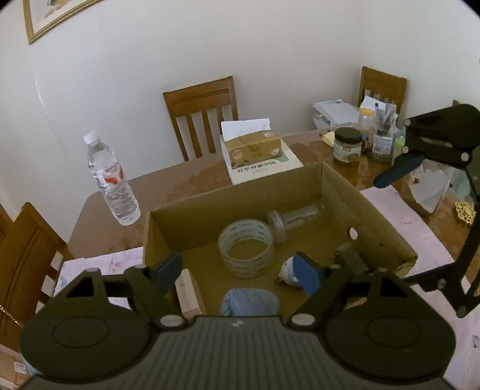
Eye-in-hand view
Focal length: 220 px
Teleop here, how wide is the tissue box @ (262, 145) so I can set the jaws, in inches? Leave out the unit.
2.8
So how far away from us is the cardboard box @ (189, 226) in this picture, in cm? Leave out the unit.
34.7
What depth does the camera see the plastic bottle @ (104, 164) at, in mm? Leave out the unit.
382
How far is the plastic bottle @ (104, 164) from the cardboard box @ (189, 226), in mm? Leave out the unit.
221
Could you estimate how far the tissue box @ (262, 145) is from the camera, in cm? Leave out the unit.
50.4
